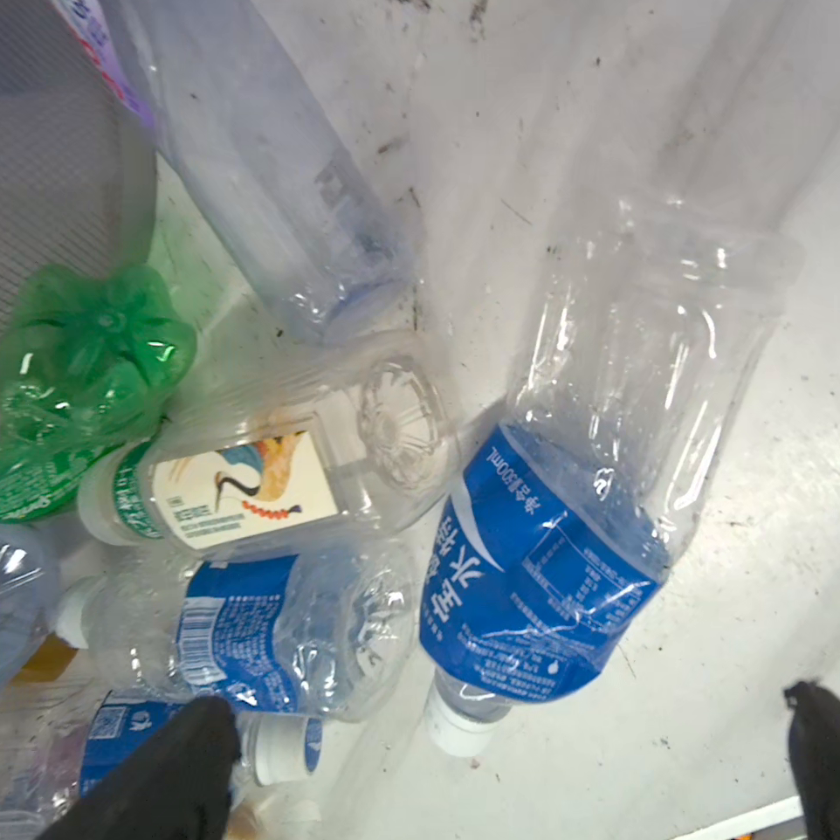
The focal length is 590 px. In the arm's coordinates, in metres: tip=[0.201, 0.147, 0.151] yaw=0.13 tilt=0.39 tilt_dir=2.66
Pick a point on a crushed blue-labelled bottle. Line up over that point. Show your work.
Crushed blue-labelled bottle: pixel (575, 499)
Spot straight below the gripper: (613, 437)
Error right in the image ≈ -0.008 m
Error up in the image ≈ -0.011 m
Image right, in the arm's axes = (cos(yaw), sin(yaw)) = (cos(0.13), sin(0.13)) = (0.992, 0.130)
Image up, in the arm's axes = (-sin(yaw), cos(yaw)) = (-0.130, 0.992)
Move = error right · image right + error up · image up = -0.008 · (0.992, 0.130) + (-0.011) · (-0.130, 0.992) = (-0.007, -0.012) m
Goal = tip + move = (0.201, 0.147) + (-0.007, -0.012) = (0.194, 0.135) m
Distance to move = √((-0.007)² + (-0.012)²) = 0.014 m
Lined up before moving (within 0.02 m)? 0.014 < 0.02, so yes
